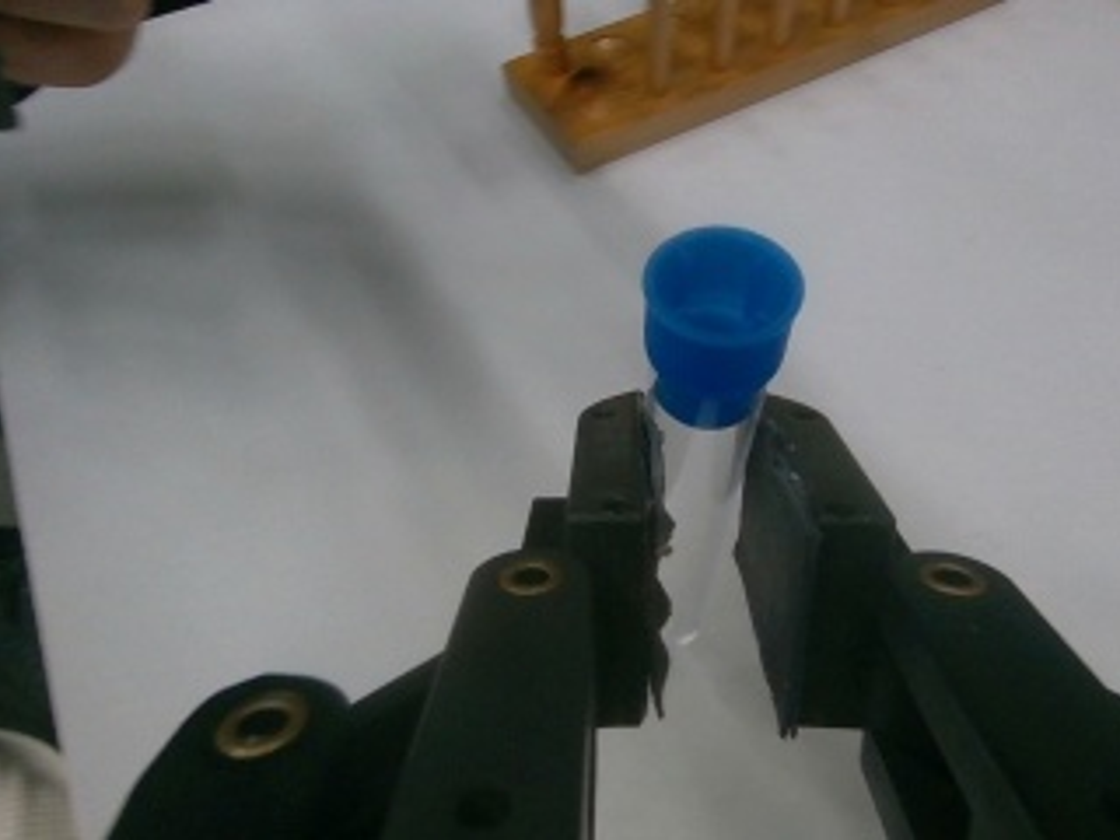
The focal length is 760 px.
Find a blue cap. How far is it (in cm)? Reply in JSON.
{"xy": [722, 281], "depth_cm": 7.7}
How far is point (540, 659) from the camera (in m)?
0.06
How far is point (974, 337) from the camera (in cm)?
25.4
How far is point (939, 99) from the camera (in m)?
0.32
